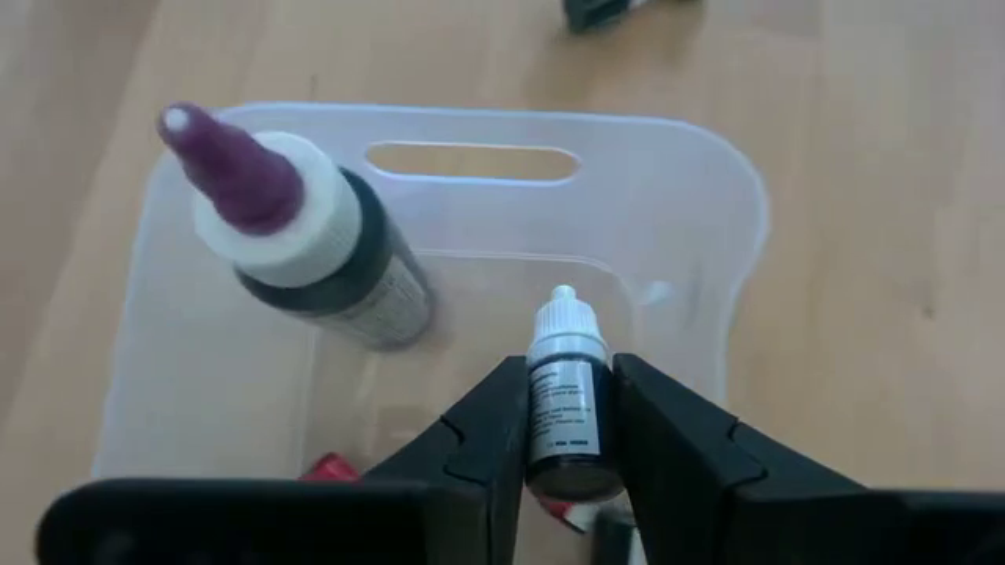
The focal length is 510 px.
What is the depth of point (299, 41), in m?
0.206
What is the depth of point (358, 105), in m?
0.201
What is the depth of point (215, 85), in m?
0.201
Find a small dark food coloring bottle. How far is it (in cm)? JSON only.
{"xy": [573, 476], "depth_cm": 8.9}
